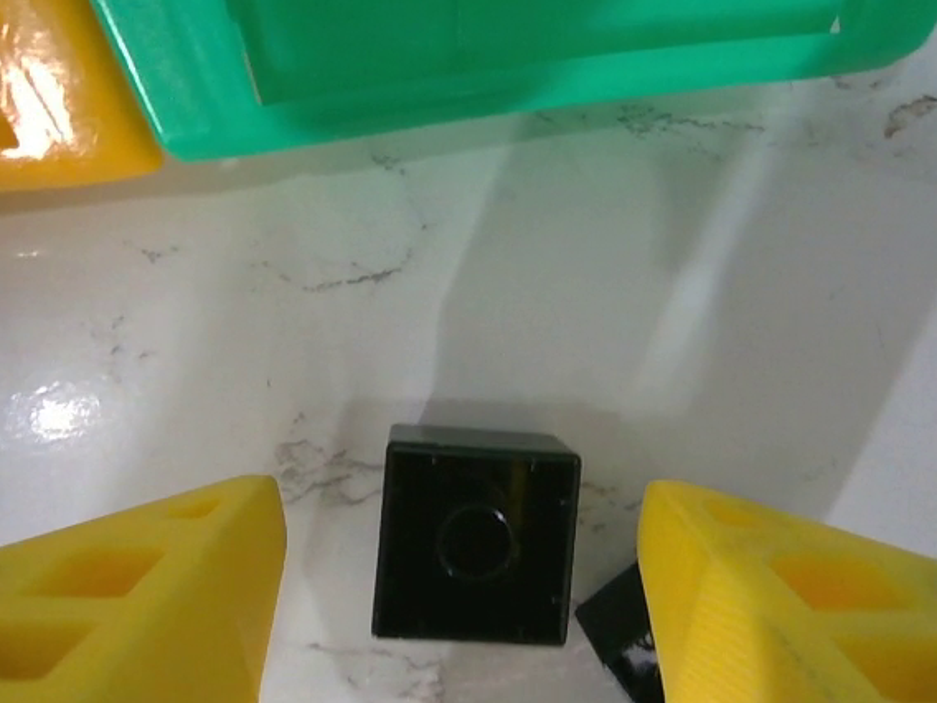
Prompt: What's the lateral misalignment of the black lego relative to the jaws (cm)? Tell me briefly.
Response: 0.2 cm right.

Prompt: Tell me the up/down offset of the black lego relative to the end effector's line of sight in the wrist image. I need it in cm. Tell me briefly.
Response: Move 1.2 cm down.

Prompt: Approach-axis distance from fingertips to the black lego, please. I need it in cm. Tell me briefly.
Response: Still 0.6 cm.

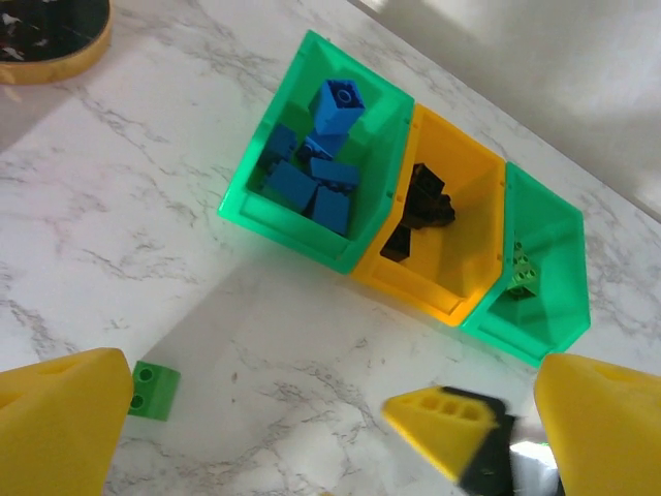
Prompt: What's the lateral misalignment of the black bricks @ x=421, y=207 relative to the jaws (cm)? Tell me briefly.
Response: 8.6 cm right.

Prompt: Tell me the up/down offset of the green brick relative to the end effector's line of sight in the wrist image. I need it in cm. Tell me briefly.
Response: Move 12.7 cm down.

Prompt: Approach-axis distance from fingertips to the blue bricks @ x=310, y=181, please. I need it in cm. Tell me briefly.
Response: Still 26.8 cm.

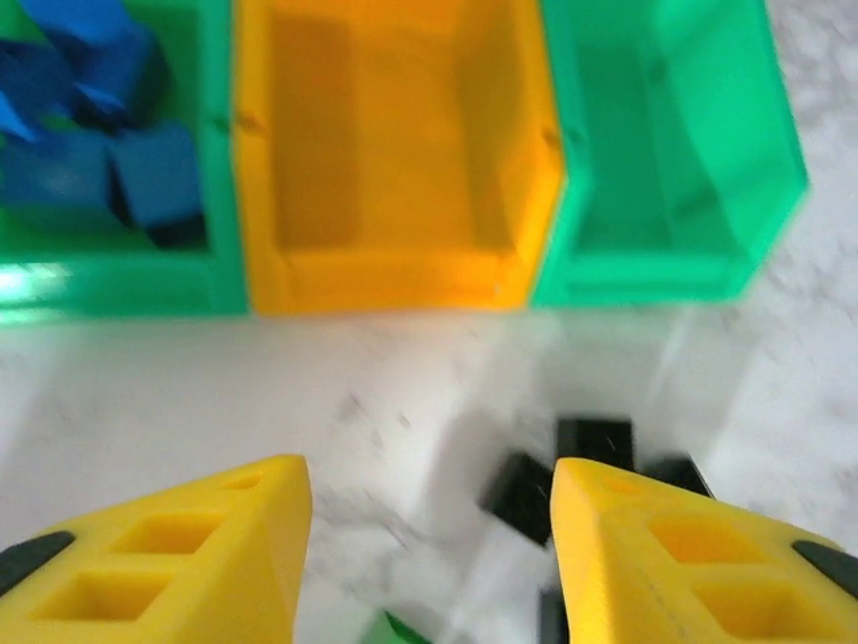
Prompt: What's the lateral misalignment of the orange bin @ x=389, y=289 relative to the jaws (cm)? Tell me briefly.
Response: 1.9 cm left.

Prompt: Approach-axis distance from fingertips to the orange bin @ x=389, y=289, please. I need it in cm. Tell me briefly.
Response: Still 13.2 cm.

